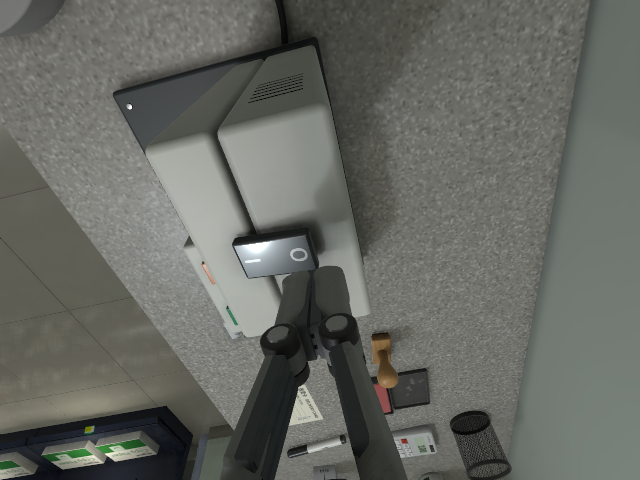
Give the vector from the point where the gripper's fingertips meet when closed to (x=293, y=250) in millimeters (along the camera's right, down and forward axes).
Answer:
(-10, -20, 25)

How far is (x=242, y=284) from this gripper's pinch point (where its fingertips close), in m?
0.060

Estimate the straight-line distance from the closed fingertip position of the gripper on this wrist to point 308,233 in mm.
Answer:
35

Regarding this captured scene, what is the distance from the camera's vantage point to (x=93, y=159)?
0.374 m

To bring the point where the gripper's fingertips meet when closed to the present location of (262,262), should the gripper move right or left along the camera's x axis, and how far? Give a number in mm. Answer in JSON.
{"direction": "left", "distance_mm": 25}

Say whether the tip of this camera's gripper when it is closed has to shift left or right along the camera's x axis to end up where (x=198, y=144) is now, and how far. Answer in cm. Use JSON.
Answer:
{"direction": "left", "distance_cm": 4.5}

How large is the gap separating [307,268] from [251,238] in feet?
0.095

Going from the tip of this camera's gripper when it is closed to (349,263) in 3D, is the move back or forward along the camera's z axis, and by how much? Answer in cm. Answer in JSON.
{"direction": "forward", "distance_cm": 4.2}

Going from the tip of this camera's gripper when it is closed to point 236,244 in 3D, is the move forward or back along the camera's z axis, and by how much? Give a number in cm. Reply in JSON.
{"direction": "forward", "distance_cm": 2.6}

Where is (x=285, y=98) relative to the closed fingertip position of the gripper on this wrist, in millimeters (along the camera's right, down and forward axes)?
(-13, -85, 18)

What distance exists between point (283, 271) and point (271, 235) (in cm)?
1.9

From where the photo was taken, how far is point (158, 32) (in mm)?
310

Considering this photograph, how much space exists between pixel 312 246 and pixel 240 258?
0.112ft

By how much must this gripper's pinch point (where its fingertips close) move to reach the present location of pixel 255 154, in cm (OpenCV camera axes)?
(-2.4, -5.9, 0.9)

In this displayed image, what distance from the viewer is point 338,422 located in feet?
2.320

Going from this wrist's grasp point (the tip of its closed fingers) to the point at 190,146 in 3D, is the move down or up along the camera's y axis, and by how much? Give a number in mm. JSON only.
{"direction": "up", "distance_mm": 61}

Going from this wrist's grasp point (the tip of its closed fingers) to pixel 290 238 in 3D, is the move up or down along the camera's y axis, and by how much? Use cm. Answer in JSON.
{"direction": "up", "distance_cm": 2.6}

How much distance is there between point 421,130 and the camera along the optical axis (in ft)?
1.213

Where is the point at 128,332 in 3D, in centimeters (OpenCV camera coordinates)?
(-100.0, 48.3, 178.9)

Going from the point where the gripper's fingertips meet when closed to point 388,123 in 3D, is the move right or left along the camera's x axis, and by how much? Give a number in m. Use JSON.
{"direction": "right", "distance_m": 0.074}
